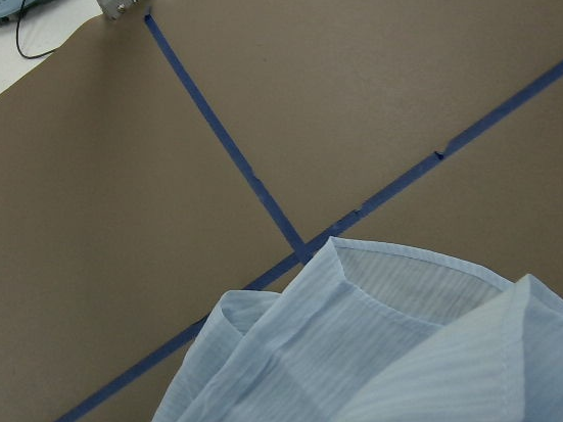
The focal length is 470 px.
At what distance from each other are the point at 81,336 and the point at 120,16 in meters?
0.362

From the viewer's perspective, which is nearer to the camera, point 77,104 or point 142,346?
point 142,346

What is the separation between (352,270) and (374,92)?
15.4cm

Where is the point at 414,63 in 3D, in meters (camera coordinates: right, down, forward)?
(0.110, -0.122, 0.390)

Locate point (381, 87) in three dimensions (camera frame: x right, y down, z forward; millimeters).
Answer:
(83, -103, 392)

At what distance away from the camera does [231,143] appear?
42.4cm

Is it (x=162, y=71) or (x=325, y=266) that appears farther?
(x=162, y=71)

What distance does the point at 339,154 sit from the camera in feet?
1.252

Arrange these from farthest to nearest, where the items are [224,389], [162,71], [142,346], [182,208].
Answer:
[162,71] → [182,208] → [142,346] → [224,389]

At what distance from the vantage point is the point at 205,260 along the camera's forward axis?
0.387 m

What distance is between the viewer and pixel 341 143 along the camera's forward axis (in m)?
0.385

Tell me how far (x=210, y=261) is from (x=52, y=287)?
6.26 inches

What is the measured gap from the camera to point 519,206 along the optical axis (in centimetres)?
31.7

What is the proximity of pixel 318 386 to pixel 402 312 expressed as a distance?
0.074m

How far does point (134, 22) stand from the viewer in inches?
21.17

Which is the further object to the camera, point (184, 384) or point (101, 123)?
point (101, 123)

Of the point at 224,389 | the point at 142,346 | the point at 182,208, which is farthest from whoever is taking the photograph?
the point at 182,208

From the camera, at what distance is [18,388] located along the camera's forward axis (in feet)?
1.317

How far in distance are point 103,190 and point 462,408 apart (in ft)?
1.244

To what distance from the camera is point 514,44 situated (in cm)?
36.6

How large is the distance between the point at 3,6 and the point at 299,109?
0.674 metres

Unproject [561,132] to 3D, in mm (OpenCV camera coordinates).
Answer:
(196, -55, 327)

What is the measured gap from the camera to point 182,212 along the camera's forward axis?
1.357ft
